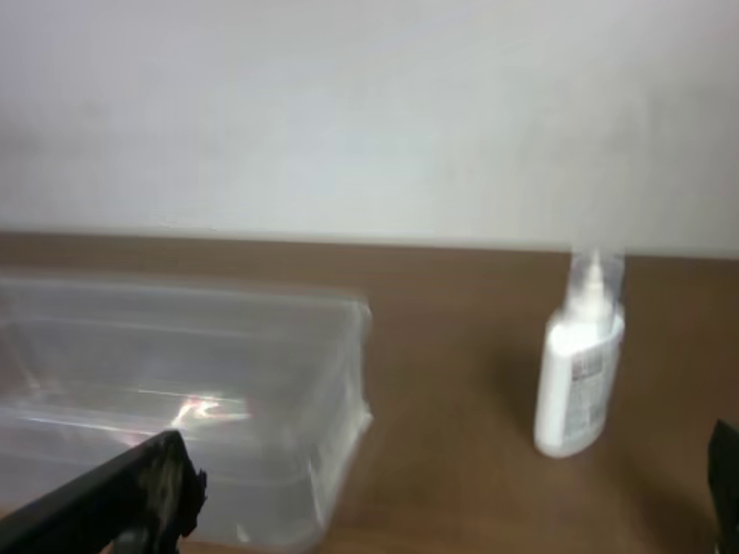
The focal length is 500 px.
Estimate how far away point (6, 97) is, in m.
0.65
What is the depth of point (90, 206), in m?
0.71
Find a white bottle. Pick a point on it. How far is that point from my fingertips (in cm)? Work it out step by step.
Where the fingertips would meet: pixel (428, 458), depth: about 9.5 cm
White bottle: pixel (585, 325), depth: about 29.7 cm
Ahead = object depth - fingertip depth = 29.7 - 9.5 = 20.2 cm
Right of the fingertips: about 9.3 cm
Down from the fingertips: about -0.5 cm
Total distance = sqrt(ahead^2 + right^2 + down^2) = sqrt(20.2^2 + 9.3^2 + (-0.5)^2) = 22.2 cm
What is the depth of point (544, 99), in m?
0.56
